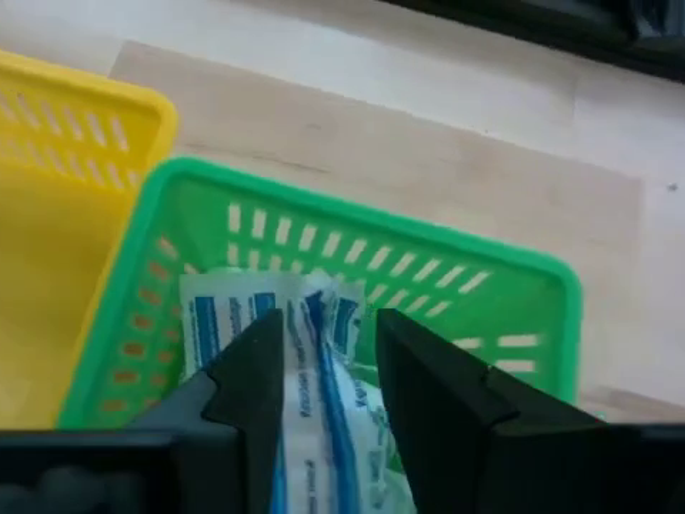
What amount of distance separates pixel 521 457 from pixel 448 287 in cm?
9.3

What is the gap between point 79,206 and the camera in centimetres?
16.2

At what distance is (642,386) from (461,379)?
148 millimetres

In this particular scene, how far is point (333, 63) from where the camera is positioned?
199mm

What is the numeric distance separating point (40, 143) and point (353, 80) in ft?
0.40

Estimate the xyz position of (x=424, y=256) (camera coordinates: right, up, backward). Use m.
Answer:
(0.022, 0.000, -0.131)

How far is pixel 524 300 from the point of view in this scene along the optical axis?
0.13 meters

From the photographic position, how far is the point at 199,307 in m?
0.12

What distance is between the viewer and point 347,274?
0.486ft

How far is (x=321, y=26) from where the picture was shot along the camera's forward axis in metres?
0.20

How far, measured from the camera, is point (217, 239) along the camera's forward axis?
13.9 cm

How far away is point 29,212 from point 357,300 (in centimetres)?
12.3

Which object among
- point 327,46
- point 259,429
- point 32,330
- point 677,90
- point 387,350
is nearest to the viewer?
point 259,429

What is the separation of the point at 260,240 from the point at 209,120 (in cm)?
7.3

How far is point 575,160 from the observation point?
206mm

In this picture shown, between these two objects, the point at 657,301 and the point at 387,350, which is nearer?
the point at 387,350

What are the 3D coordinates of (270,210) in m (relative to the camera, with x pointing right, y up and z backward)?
(-0.019, 0.012, -0.123)

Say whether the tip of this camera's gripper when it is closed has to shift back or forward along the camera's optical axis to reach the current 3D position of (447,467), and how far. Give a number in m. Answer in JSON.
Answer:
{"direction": "back", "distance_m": 0.037}

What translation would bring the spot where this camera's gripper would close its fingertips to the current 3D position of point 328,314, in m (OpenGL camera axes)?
(-0.004, 0.003, -0.021)

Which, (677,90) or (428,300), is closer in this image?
(428,300)

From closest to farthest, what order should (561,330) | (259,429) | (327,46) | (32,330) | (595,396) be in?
(259,429) → (561,330) → (32,330) → (595,396) → (327,46)

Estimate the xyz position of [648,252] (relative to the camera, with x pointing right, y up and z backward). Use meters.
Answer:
(0.123, 0.002, -0.200)

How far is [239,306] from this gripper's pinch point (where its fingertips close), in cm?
3.2

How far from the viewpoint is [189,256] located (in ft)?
0.45

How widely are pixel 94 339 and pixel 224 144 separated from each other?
0.10m

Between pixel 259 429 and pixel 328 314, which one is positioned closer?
pixel 259 429

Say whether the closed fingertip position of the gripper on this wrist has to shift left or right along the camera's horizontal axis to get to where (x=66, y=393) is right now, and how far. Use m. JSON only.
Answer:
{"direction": "left", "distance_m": 0.064}
